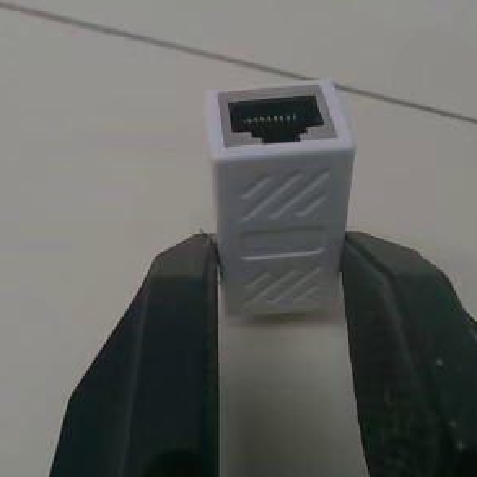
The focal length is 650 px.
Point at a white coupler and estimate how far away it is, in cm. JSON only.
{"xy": [277, 199], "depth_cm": 9.2}
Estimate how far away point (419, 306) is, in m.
0.071
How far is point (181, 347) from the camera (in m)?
0.067
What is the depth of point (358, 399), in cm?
8.5
